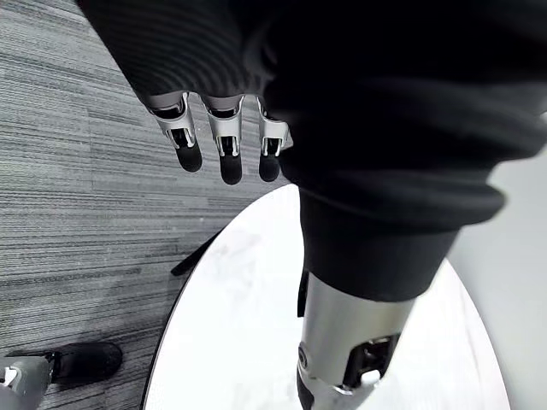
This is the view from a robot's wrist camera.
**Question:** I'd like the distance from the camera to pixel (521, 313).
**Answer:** Approximately 21.8 in

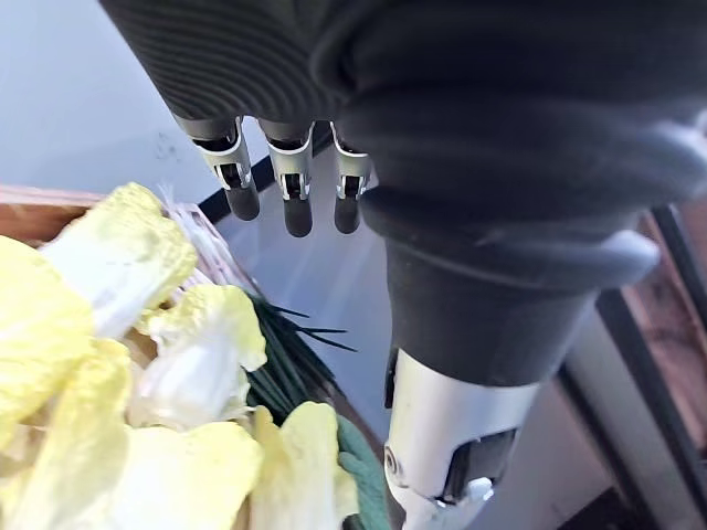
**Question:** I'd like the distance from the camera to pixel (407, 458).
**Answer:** Approximately 3.4 in

